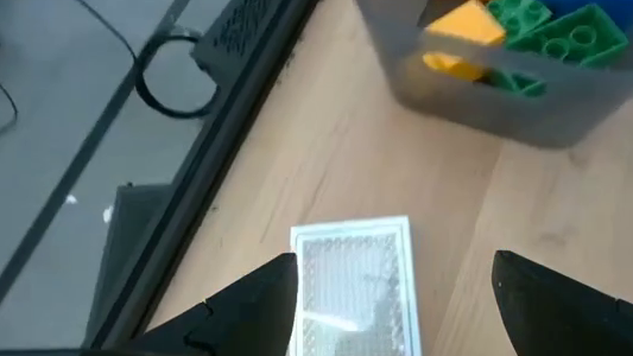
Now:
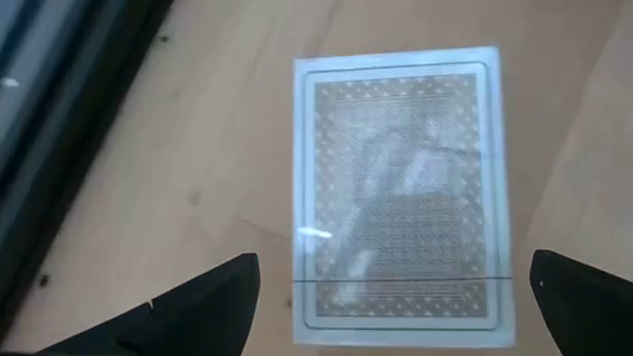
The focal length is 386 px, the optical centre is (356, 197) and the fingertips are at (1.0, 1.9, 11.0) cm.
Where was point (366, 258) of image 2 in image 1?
[334, 348]
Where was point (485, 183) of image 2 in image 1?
[402, 299]
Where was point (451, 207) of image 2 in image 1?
[383, 314]
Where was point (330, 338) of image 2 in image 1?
out of view
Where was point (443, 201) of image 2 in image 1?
[378, 311]
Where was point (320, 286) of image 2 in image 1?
out of view
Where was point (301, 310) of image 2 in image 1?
out of view
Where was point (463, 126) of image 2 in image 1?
[389, 264]
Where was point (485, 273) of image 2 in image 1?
out of view
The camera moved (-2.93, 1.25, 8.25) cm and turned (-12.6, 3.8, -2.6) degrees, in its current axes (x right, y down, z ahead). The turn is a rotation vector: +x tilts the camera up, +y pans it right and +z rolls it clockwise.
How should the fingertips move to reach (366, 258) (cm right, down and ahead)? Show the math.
Match in image 1: (334, 348)
Lens distortion: small
Without the rotation = (334, 348) rotated by (12.6, -3.8, 2.6) degrees = (305, 256)
Disparity in x = 305 - 366 = -61 px
Pixels from centre = 305 - 356 = -51 px
Depth = (focal length · move right - pixels from centre · move ahead) / disparity = (386 · (-2.93) - (-51) · 8.25) / (-61) = (-1130.98 - (-420.75)) / (-61) = -710.23 / (-61) = 11.6 cm
Right of the camera = (x - centre x) · depth / focal length = (366 - 356) · 11.6 / 386 = 0.3 cm
Down from the camera = (y - centre y) · depth / focal length = (258 - 197) · 11.6 / 386 = 1.8 cm
From the fingertips = (right, down, depth) - fingertips = (0.3, 1.8, 11.6) - (1.0, 1.9, 11.0) = (-0.7, -0.1, 0.6) cm
Would the fingertips close on that exact spot? maybe
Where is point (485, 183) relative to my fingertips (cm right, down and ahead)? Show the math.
Match in image 1: (402, 299)
Lens distortion: small
Without the rotation = (402, 299) rotated by (12.6, -3.8, 2.6) degrees = (372, 213)
Disparity in x = 372 - 485 = -113 px
Pixels from centre = 372 - 356 = 16 px
Depth = (focal length · move right - pixels from centre · move ahead) / disparity = (386 · (-2.93) - 16 · 8.25) / (-113) = (-1130.98 - 132) / (-113) = -1262.98 / (-113) = 11.2 cm
Right of the camera = (x - centre x) · depth / focal length = (485 - 356) · 11.2 / 386 = 3.7 cm
Down from the camera = (y - centre y) · depth / focal length = (183 - 197) · 11.2 / 386 = -0.4 cm
From the fingertips = (right, down, depth) - fingertips = (3.7, -0.4, 11.2) - (1.0, 1.9, 11.0) = (2.7, -2.3, 0.2) cm
Would the fingertips close on that exact spot? no
